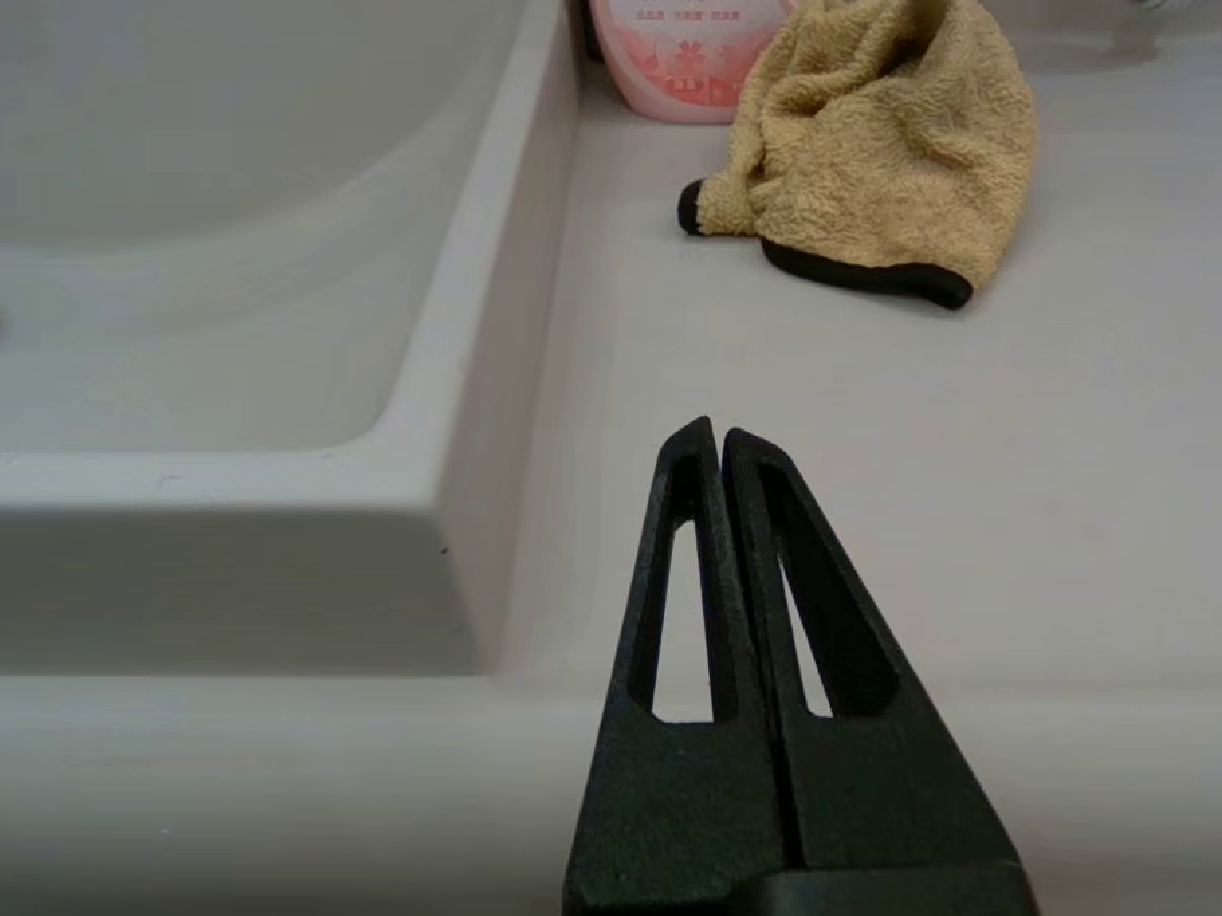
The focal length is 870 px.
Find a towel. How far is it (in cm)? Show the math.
Pixel: (876, 146)
Opposite edges: (744, 82), (1026, 192)
Span in the image = √((1026 − 744)² + (192 − 82)²) = 303 px
Physical span ≈ 12.2 cm
Depth = focal length × physical span / span in the image = 870 × 12.2 / 303 = 35.0 cm
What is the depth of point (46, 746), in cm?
18.6
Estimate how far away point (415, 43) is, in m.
0.391
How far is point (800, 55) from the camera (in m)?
0.346
